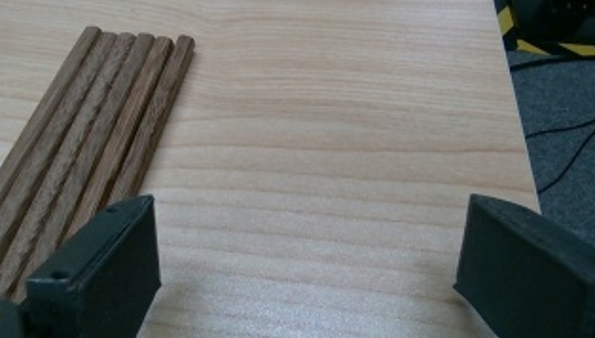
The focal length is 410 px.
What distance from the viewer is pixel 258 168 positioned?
12.7cm

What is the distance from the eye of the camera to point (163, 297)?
103 millimetres

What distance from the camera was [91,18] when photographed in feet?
0.545

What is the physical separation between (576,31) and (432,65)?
3.892 ft

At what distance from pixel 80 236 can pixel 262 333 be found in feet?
0.165

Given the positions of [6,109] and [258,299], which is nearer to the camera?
[258,299]

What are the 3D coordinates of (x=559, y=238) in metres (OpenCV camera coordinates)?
(0.045, 0.012, 0.073)

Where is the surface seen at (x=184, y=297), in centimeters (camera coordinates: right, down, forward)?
(-2.9, 3.3, 10.3)

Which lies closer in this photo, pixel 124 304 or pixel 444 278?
pixel 124 304

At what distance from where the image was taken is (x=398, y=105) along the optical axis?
0.472ft

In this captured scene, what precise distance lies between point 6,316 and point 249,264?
0.199 feet

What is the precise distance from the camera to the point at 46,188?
113 millimetres

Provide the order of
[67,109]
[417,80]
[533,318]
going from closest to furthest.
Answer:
[533,318]
[67,109]
[417,80]

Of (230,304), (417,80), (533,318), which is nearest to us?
(533,318)

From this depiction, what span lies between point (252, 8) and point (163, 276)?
11.6 centimetres

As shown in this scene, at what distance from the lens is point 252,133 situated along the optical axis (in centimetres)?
13.5

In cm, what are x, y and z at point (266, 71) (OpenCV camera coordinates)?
(-1.2, -3.5, 15.1)

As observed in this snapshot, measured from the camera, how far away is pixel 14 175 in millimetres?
116

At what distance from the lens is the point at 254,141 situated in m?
0.133

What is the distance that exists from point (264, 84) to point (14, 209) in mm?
88

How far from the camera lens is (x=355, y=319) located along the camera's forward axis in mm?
102

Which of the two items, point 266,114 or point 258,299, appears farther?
point 266,114

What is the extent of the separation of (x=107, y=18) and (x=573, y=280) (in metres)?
0.176
